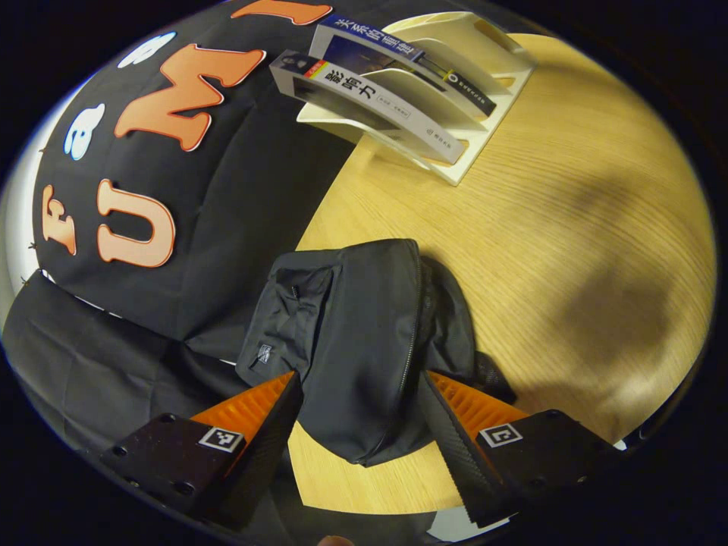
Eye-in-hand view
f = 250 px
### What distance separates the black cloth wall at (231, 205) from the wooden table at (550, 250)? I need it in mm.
689

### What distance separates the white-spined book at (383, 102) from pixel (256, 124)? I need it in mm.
451

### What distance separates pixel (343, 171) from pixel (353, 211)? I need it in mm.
245

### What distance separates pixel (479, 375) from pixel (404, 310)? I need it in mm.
78

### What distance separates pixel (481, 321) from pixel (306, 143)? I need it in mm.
618

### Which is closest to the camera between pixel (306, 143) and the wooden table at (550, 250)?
wooden table at (550, 250)

